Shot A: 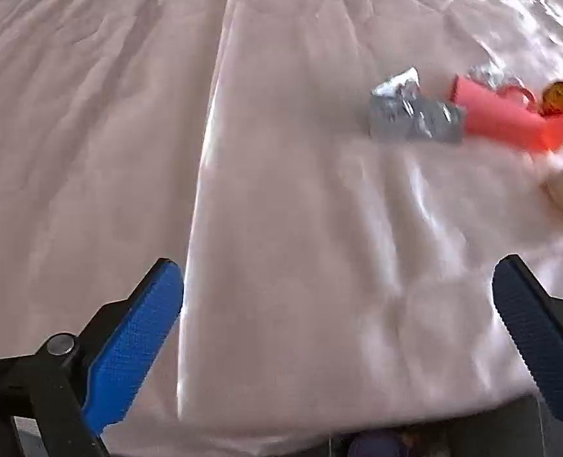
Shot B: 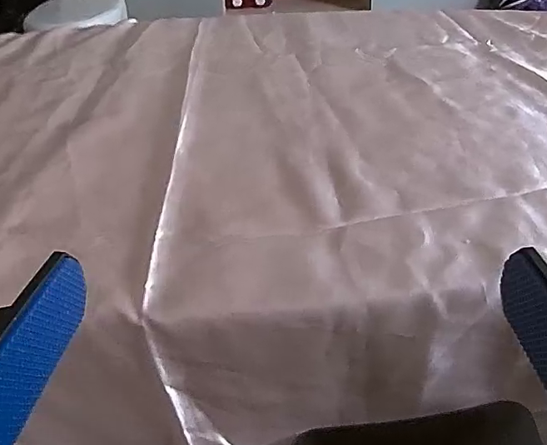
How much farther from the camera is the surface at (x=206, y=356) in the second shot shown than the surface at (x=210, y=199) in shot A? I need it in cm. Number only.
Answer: 4.7
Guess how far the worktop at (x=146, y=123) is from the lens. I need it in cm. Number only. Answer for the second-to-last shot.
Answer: 27.4
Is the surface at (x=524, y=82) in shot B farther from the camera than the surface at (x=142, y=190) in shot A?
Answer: Yes.
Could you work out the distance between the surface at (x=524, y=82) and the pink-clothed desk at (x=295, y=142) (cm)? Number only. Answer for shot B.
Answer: 26.8
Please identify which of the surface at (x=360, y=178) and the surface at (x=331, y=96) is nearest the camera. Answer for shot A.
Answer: surface at (x=360, y=178)
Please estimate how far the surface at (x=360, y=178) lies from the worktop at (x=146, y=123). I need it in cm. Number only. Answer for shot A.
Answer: 15.9
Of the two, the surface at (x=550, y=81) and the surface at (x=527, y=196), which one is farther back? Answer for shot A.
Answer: surface at (x=550, y=81)
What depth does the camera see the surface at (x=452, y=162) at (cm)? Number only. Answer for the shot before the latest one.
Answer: 24.0
